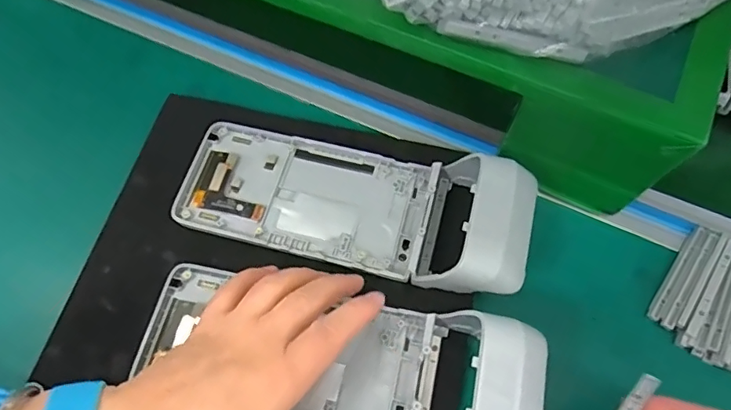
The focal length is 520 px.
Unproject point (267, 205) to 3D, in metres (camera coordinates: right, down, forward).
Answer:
(-0.066, 0.001, 0.347)

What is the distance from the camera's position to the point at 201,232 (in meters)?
0.342

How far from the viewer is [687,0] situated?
27.2cm

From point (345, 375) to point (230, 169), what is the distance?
159 millimetres

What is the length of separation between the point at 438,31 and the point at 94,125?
0.961 metres

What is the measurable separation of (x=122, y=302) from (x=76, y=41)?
791 mm

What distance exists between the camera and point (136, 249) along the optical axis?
13.49 inches

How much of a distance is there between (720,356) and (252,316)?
0.900 feet

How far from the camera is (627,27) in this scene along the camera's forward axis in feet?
0.877

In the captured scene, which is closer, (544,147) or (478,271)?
(478,271)

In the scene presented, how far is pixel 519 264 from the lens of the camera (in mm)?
292

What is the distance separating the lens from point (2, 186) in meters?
0.999

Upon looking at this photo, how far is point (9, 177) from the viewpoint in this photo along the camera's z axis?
100.6 cm

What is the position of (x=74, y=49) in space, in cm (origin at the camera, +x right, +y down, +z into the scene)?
(-52.7, -28.1, 94.2)

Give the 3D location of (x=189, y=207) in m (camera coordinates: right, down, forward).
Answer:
(-0.118, 0.002, 0.348)

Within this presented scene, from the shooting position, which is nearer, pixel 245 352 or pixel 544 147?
pixel 245 352

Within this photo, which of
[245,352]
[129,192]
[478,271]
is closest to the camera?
[245,352]

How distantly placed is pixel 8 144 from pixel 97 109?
0.171 m

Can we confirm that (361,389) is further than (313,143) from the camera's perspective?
No

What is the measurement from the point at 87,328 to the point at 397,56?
688mm

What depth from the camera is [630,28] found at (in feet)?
0.885

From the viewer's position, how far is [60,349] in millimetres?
317

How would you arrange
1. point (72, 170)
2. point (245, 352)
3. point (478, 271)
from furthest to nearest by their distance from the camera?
point (72, 170), point (478, 271), point (245, 352)
